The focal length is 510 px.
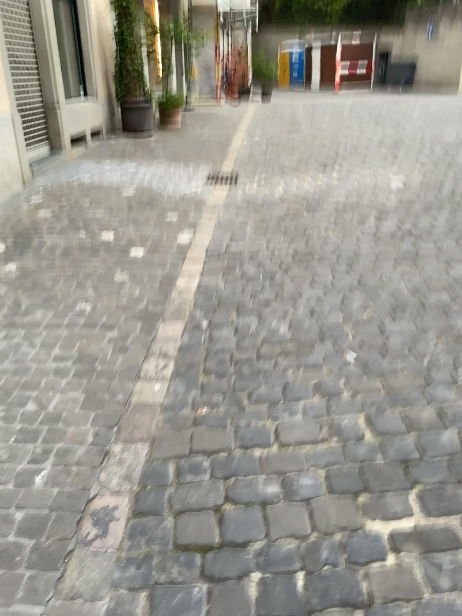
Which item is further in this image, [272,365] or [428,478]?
[272,365]

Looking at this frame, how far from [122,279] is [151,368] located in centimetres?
103

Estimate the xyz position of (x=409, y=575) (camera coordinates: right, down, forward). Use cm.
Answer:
(51, 77, 147)

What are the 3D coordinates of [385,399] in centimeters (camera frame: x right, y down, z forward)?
(64, 39, 216)

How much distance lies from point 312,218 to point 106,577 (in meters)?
3.32

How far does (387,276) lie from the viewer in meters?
3.19

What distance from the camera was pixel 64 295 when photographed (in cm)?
314

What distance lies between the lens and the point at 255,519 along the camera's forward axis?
1.68 meters

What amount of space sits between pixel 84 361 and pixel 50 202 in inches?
111

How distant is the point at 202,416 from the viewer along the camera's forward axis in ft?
7.13

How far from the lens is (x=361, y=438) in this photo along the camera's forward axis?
1.98 m

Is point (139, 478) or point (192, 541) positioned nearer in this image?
point (192, 541)

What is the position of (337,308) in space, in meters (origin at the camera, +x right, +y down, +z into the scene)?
(0.59, 0.01, 2.88)

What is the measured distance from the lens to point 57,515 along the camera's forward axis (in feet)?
5.68

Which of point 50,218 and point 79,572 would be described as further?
point 50,218

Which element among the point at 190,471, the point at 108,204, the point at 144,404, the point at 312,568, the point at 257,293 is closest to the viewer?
the point at 312,568

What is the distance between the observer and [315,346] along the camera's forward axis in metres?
2.56

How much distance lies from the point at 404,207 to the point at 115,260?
2.48m

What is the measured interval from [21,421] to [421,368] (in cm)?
175

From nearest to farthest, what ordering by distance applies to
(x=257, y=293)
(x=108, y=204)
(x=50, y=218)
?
(x=257, y=293) → (x=50, y=218) → (x=108, y=204)

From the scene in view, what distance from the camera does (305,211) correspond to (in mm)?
4469

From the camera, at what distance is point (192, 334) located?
276 centimetres

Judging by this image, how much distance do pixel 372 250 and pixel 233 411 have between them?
192 cm
